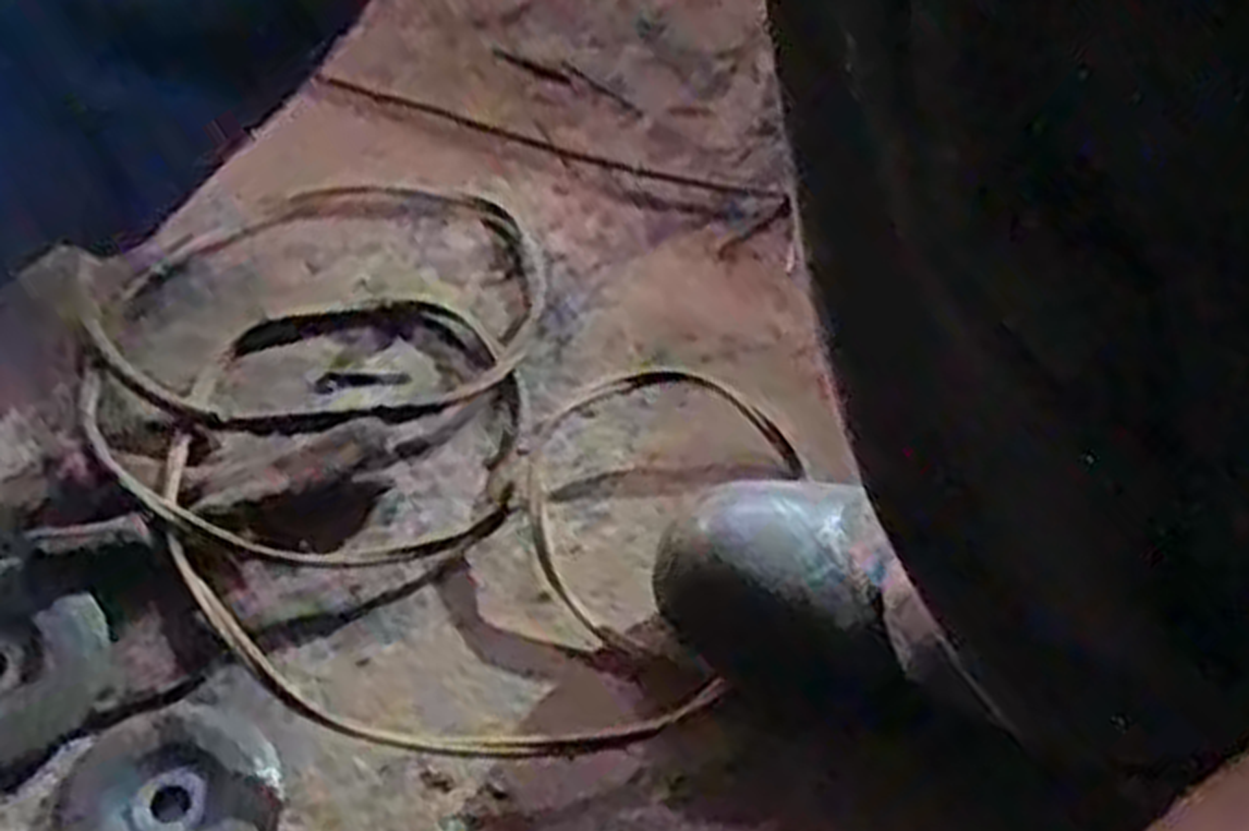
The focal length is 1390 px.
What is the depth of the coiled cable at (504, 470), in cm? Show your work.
Endpoints: (94, 461), (805, 461)
True size ≈ 33.1 cm
Apparent size = 805 - 94 = 711 px
Depth = focal length × true size / apparent size = 1390 × 33.1 / 711 = 64.7 cm
